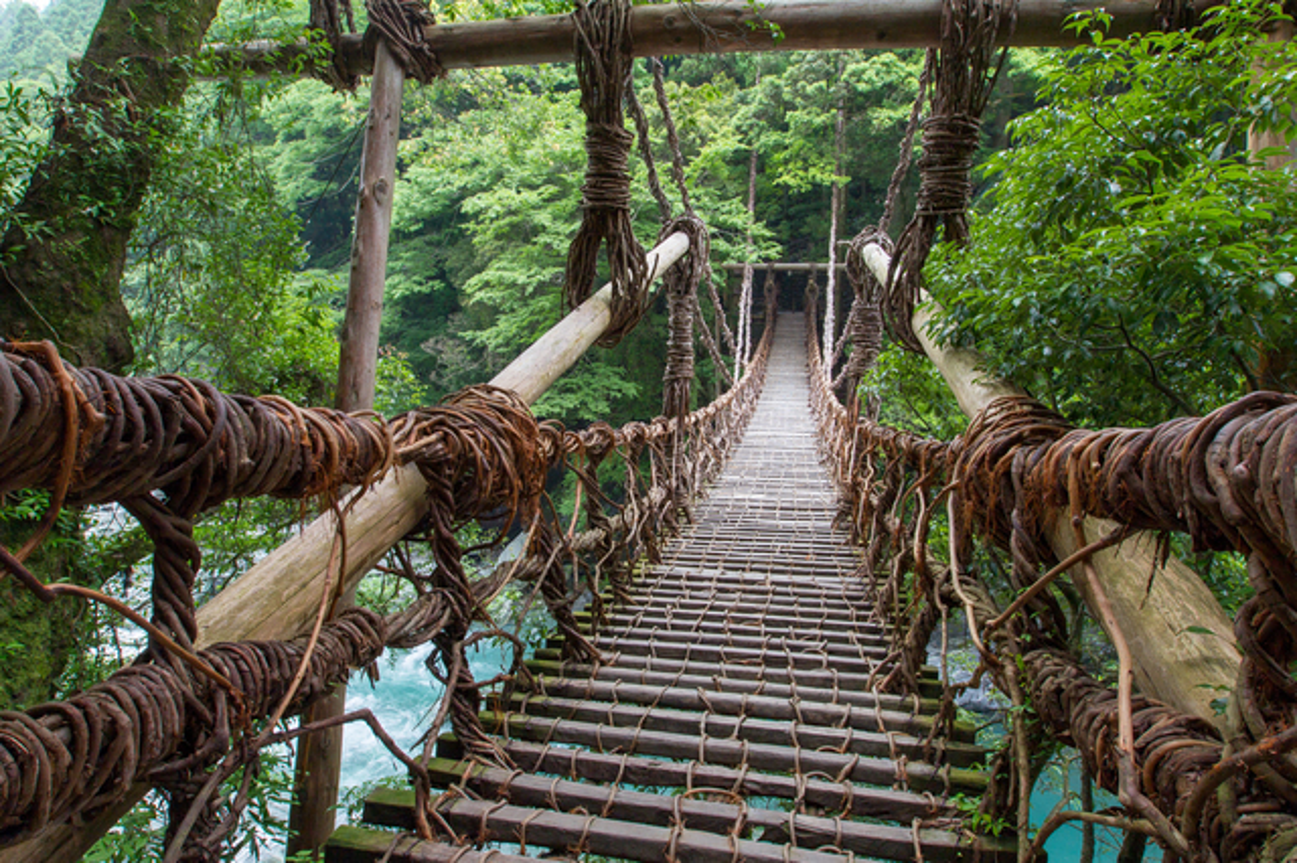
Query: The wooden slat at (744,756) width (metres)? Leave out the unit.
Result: 0.09
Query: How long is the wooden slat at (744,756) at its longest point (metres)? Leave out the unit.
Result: 1.99
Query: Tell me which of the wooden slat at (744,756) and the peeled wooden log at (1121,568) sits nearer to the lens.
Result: peeled wooden log
